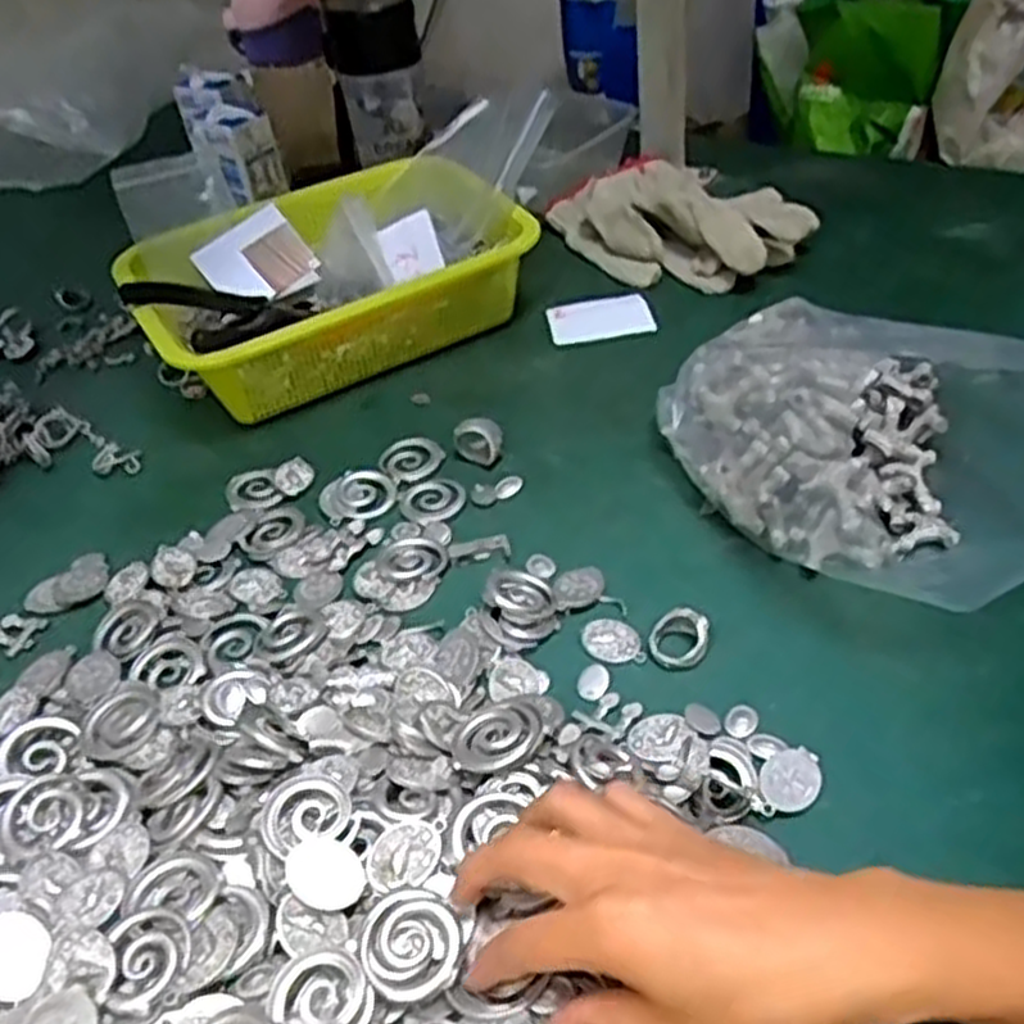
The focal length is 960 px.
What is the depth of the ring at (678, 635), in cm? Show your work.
Opposite edges: (678, 607), (678, 670)
Real size ~ 3.1 cm
Size in pixels = 670 - 607 = 63 px
Distance from the camera = focal length * real size / size in pixels = 960 * 3.1 / 63 = 47.2 cm
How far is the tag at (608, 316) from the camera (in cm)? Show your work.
Opposite edges: (549, 327), (651, 311)
Real size ~ 7.7 cm
Size in pixels = sqrt((651 - 549)**2 + (327 - 311)**2) = 103 px
Distance from the camera = focal length * real size / size in pixels = 960 * 7.7 / 103 = 71.8 cm
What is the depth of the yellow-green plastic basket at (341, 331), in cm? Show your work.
Opposite edges: (154, 350), (518, 206)
Real size ~ 28.4 cm
Size in pixels = sqrt((518 - 154)**2 + (350 - 206)**2) = 391 px
Distance from the camera = focal length * real size / size in pixels = 960 * 28.4 / 391 = 69.7 cm
